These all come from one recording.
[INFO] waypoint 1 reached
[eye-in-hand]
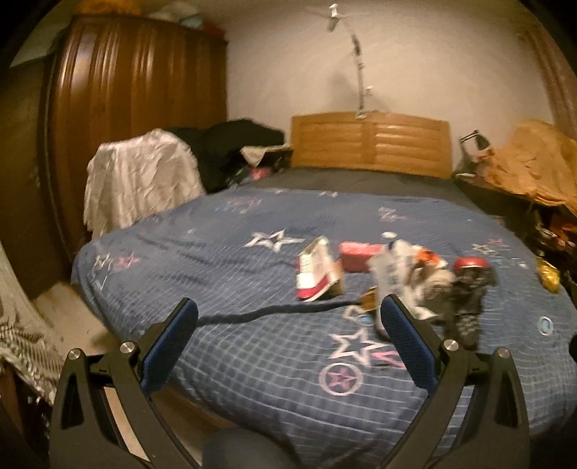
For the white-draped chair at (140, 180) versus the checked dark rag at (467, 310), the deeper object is the white-draped chair.
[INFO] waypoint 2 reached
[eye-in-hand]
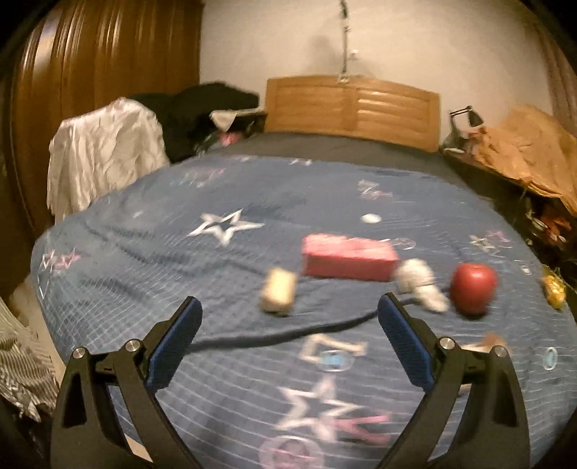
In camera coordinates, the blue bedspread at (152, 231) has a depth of 16 in.
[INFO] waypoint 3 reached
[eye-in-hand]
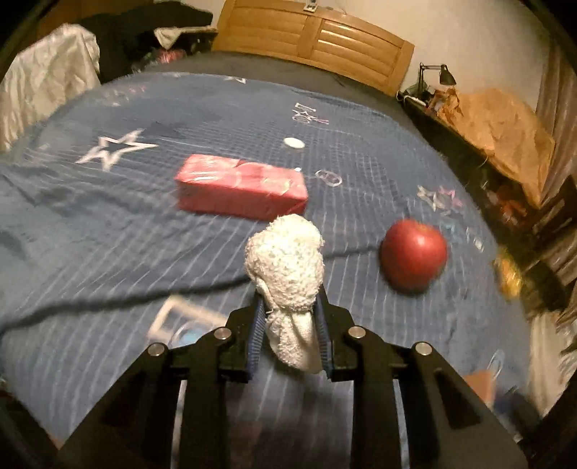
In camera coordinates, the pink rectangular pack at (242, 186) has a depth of 8 in.
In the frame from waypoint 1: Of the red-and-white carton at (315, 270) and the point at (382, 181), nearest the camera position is the red-and-white carton at (315, 270).
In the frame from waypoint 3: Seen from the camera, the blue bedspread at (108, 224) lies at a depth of 7 in.
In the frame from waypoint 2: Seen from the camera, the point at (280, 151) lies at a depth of 44 in.
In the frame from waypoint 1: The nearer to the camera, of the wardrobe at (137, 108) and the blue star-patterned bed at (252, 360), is the blue star-patterned bed.
